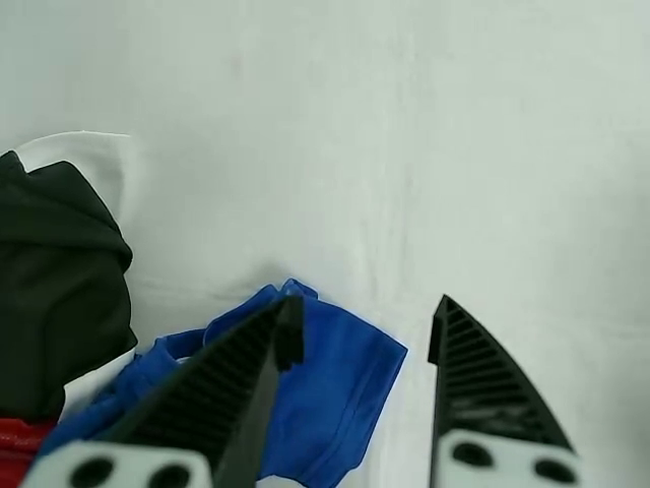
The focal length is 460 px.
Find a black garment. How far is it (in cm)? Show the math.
Location: (66, 256)
Endpoints: (68, 163), (68, 381)
Span in the image = 381 - 163 = 218 px
True span ≈ 12.0 cm
Distance from the camera = focal length * true span / span in the image = 460 * 12.0 / 218 = 25.3 cm
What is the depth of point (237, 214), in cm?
29.9
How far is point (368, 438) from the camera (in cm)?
27.0
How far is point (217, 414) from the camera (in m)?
0.091
